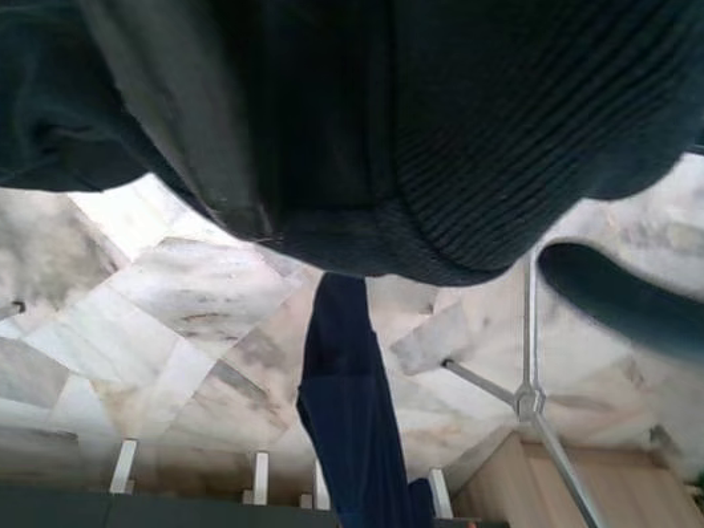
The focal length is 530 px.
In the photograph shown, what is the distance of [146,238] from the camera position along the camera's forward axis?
1.03 m

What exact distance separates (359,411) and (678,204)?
87.1cm

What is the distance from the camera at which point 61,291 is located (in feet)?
3.55

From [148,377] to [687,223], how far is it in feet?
4.20

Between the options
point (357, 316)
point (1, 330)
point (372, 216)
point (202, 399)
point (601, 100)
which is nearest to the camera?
point (601, 100)

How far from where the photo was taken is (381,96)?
83 millimetres

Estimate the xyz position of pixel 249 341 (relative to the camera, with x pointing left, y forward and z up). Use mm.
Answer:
(240, 1218, -180)

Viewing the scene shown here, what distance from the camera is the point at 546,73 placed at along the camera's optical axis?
6.6cm

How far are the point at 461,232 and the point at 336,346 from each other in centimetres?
76.5

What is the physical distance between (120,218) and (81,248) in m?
0.11

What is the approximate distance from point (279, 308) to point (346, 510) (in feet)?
1.93

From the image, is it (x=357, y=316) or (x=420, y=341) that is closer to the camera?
(x=357, y=316)

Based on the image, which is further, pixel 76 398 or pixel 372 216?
pixel 76 398

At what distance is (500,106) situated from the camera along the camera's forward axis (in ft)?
0.23

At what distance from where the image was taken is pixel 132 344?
1.19 metres

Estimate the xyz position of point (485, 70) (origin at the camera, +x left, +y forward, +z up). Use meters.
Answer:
(-0.018, 0.071, 0.025)

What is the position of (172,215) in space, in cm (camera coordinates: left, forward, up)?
(34.8, 101.4, 9.3)

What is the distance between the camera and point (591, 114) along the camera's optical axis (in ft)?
0.22

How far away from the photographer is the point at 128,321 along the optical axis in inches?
45.10

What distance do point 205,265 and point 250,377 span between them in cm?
35.1

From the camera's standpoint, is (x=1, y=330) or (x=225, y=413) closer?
(x=1, y=330)

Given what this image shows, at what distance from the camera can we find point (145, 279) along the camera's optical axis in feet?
3.56

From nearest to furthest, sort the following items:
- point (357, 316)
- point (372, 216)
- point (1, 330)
point (372, 216), point (357, 316), point (1, 330)
